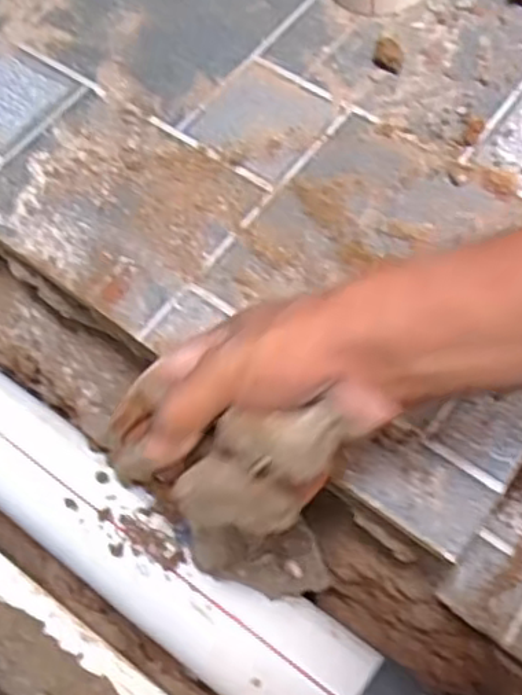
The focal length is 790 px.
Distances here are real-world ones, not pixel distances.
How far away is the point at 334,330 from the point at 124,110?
1.212 ft

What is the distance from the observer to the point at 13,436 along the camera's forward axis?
0.657 m

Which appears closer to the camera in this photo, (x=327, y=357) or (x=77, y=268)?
(x=327, y=357)

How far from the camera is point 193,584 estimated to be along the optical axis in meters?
0.572

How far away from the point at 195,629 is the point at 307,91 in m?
0.420

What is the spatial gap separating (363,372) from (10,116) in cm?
43.9

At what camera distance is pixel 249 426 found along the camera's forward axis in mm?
378

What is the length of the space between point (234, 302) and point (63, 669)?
10.63 inches

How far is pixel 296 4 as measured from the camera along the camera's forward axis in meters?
0.682

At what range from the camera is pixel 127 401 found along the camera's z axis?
42.8 cm

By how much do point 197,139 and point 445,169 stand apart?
19.7 centimetres

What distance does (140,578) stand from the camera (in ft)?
1.926

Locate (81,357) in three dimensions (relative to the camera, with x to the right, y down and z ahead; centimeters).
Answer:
(-14.9, 0.8, 66.8)

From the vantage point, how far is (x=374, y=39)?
64.5 cm

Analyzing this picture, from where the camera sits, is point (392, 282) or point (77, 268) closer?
point (392, 282)

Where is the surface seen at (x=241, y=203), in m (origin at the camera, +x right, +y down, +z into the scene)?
(-0.015, -0.109, 0.592)

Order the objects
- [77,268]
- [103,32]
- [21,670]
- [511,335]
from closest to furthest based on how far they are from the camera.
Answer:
[511,335] → [21,670] → [77,268] → [103,32]

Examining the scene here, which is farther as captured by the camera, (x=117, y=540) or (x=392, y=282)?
(x=117, y=540)

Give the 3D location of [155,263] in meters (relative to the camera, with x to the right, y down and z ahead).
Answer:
(-0.076, -0.062, 0.577)

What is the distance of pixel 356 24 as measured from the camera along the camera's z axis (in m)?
0.657

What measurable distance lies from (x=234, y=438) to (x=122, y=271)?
0.238 m

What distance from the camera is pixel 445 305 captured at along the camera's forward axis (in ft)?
1.137

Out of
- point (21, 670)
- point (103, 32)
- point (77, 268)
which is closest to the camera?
point (21, 670)
